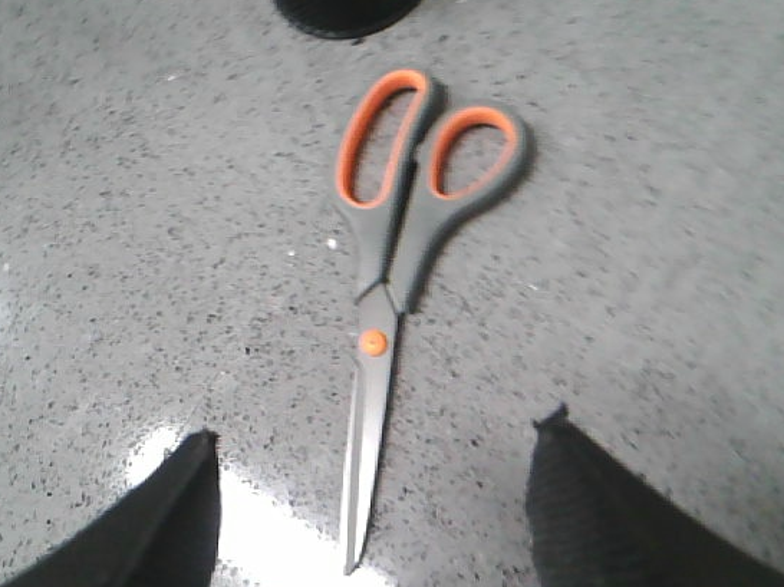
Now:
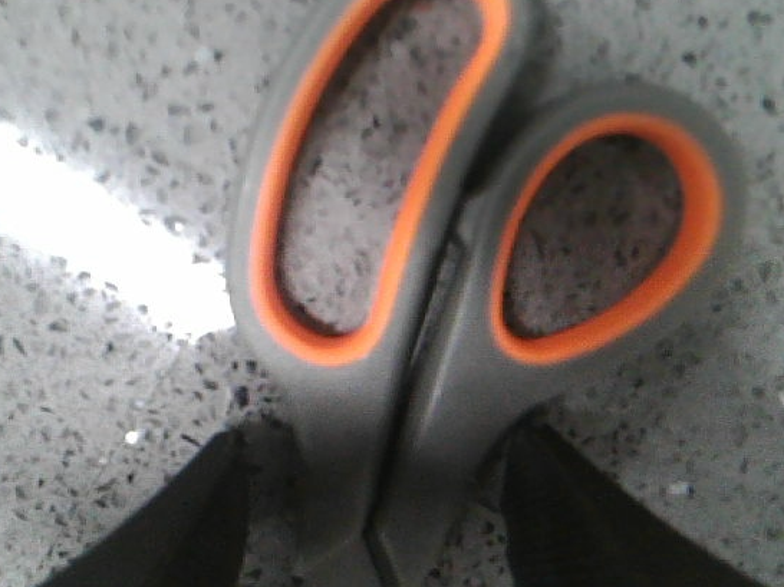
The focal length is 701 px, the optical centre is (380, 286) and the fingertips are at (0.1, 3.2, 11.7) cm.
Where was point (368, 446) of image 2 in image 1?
[383, 238]
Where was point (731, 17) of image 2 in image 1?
[509, 79]
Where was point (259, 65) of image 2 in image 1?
[335, 126]
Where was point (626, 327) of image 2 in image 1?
[487, 181]
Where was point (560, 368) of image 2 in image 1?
[459, 199]
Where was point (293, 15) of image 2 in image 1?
[346, 108]
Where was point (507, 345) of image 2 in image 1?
[437, 193]
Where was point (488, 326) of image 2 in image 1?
[429, 188]
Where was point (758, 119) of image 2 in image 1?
[528, 109]
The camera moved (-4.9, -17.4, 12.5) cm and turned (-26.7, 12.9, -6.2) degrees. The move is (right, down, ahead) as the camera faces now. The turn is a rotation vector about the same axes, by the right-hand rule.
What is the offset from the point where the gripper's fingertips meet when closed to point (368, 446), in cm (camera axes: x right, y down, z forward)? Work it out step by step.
Same point in image 1: (383, 238)
Lens distortion: small
Corrected for the turn = (383, 238) rotated by (26.7, -12.9, 6.2) degrees = (234, -145)
Parallax in y = -145 - 446 = -591 px
Pixels from centre = -145 - 286 = -431 px
Depth = (focal length · move down - pixels from centre · move ahead) / parallax = (701 · (-17.4) - (-431) · 12.5) / (-591) = (-12197.4 - (-5387.5)) / (-591) = -6809.9 / (-591) = 11.5 cm
Right of the camera = (x - centre x) · depth / focal length = (368 - 380) · 11.5 / 701 = -0.2 cm
Down from the camera = (y - centre y) · depth / focal length = (446 - 286) · 11.5 / 701 = 2.6 cm
Offset = (right, down, depth) - fingertips = (-0.2, 2.6, 11.5) - (0.1, 3.2, 11.7) = (-0.3, -0.6, -0.2) cm
Is that point where the fingertips would close? yes
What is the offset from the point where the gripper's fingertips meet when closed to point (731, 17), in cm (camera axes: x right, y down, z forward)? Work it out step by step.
Same point in image 1: (509, 79)
Lens distortion: small
Corrected for the turn = (509, 79) rotated by (26.7, -12.9, 6.2) degrees = (410, -347)
Parallax in y = -347 - 17 = -364 px
Pixels from centre = -347 - 286 = -633 px
Depth = (focal length · move down - pixels from centre · move ahead) / parallax = (701 · (-17.4) - (-633) · 12.5) / (-364) = (-12197.4 - (-7912.5)) / (-364) = -4284.9 / (-364) = 11.8 cm
Right of the camera = (x - centre x) · depth / focal length = (731 - 380) · 11.8 / 701 = 5.9 cm
Down from the camera = (y - centre y) · depth / focal length = (17 - 286) · 11.8 / 701 = -4.5 cm
Offset = (right, down, depth) - fingertips = (5.9, -4.5, 11.8) - (0.1, 3.2, 11.7) = (5.8, -7.7, 0.1) cm
Is that point where the fingertips would close? no
